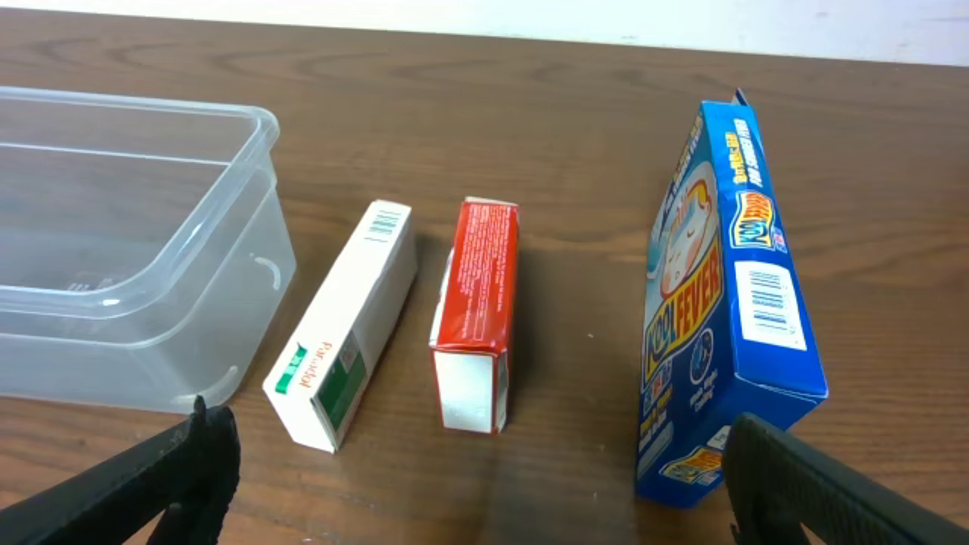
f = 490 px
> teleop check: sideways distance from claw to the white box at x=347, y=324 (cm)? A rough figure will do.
For the white box at x=347, y=324: 6 cm to the left.
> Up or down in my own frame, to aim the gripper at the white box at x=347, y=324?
In the end effector's frame, the vertical direction toward the white box at x=347, y=324 is down.
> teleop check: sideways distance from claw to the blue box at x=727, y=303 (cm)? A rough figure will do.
For the blue box at x=727, y=303: 8 cm to the right.
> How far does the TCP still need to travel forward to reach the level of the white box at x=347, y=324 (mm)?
112 mm more.
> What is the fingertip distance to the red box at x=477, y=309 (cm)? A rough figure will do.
Approximately 10 cm.
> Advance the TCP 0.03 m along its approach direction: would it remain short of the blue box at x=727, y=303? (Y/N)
Y.
